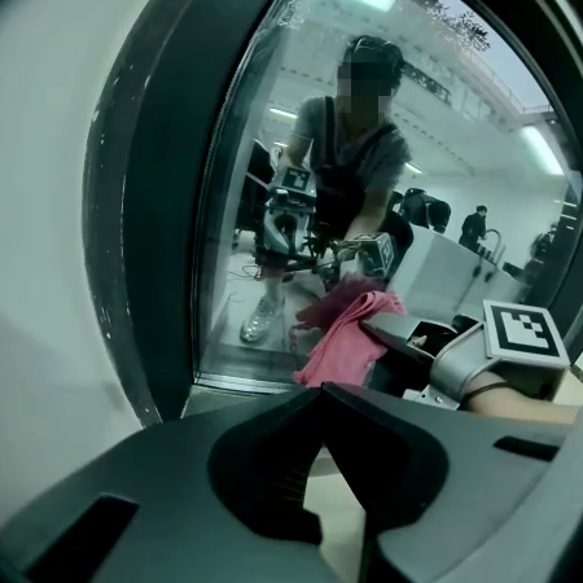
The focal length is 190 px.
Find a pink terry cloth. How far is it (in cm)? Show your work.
Location: (345, 353)
Endpoints: (330, 326), (373, 360)
Apparent span = √((373 - 330)² + (360 - 326)²) = 55 px
Physical span ≈ 6.0 cm
Depth = focal length · physical span / apparent span = 190 · 6.0 / 55 = 20.7 cm
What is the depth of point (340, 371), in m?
0.194
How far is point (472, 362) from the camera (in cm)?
10.7
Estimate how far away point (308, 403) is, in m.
0.087
